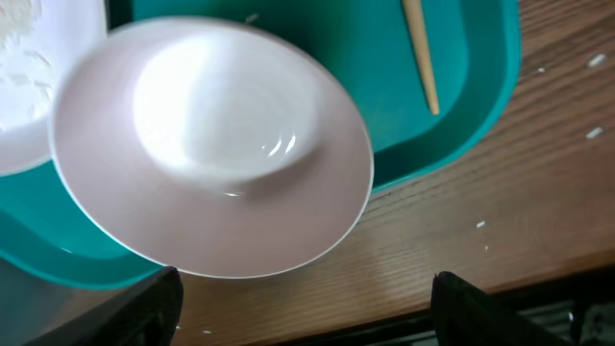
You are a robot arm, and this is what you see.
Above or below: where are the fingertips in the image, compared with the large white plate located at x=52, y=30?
below
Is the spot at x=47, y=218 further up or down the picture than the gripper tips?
up
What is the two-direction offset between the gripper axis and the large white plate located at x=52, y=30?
left: 103 mm, up: 69 mm
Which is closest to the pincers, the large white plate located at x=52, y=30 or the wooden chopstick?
wooden chopstick
